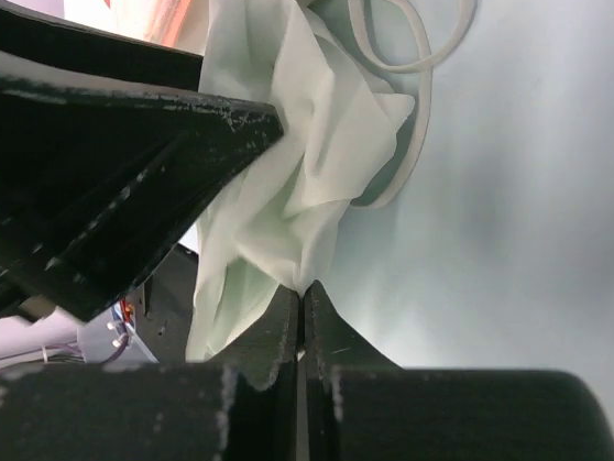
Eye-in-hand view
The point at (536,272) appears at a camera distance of 12.8 cm.
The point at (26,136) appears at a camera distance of 9.7 cm.
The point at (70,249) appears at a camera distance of 11.1 cm.
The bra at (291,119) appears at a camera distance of 13.6 cm.
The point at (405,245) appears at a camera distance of 16.5 cm.
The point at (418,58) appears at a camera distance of 15.0 cm.
